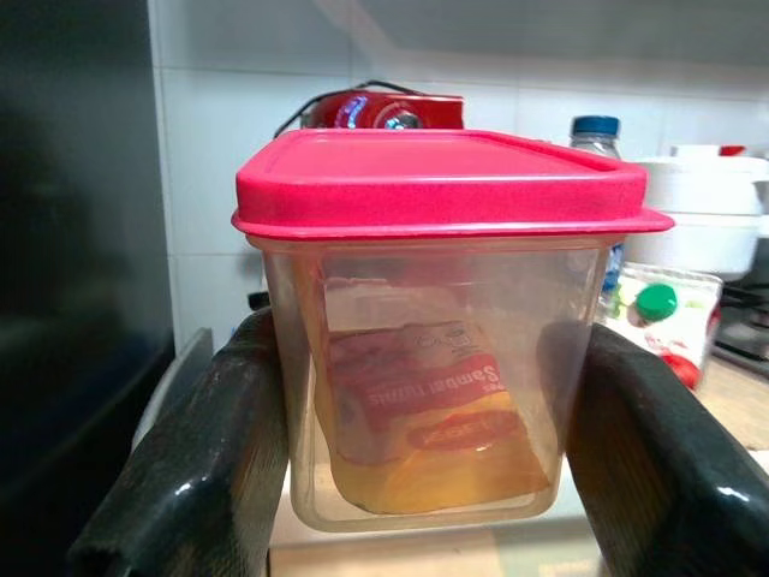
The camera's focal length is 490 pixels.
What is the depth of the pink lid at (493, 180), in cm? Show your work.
True size ≈ 5.5 cm
Edge pixels: (237, 186), (645, 178)
Size in the image = √((645 − 237)² + (186 − 178)²) = 408 px
Depth = focal length × true size / size in the image = 490 × 5.5 / 408 = 6.6 cm
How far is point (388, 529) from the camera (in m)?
0.097
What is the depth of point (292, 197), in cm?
6.2
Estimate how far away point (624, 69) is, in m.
0.870
